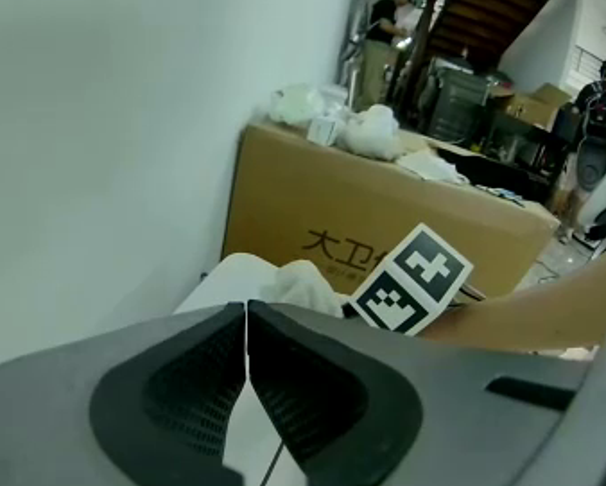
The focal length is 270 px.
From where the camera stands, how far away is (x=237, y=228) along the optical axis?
0.712 metres

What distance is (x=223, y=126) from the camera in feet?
1.584

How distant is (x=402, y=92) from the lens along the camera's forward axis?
376.7 cm

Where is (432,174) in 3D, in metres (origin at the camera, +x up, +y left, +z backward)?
(0.134, -0.286, -0.575)

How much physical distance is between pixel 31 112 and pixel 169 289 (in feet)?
1.508

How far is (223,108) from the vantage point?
0.453 meters

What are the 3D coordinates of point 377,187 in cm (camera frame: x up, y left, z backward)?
(11.4, -16.2, -58.4)

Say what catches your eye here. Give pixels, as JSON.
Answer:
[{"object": "cloth", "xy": [287, 289]}]

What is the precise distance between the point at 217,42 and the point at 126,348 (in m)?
0.450

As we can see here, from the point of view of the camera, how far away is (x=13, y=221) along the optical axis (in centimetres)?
15.1

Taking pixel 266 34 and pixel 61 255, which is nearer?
pixel 61 255

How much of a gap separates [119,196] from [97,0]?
0.731ft

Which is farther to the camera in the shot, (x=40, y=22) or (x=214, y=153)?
(x=214, y=153)

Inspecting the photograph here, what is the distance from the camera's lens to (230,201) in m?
0.676

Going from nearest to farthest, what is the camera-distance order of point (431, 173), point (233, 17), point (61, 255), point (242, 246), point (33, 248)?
point (33, 248) → point (61, 255) → point (233, 17) → point (431, 173) → point (242, 246)

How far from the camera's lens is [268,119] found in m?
0.624

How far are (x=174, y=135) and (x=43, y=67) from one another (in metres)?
0.225

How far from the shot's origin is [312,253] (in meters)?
0.709
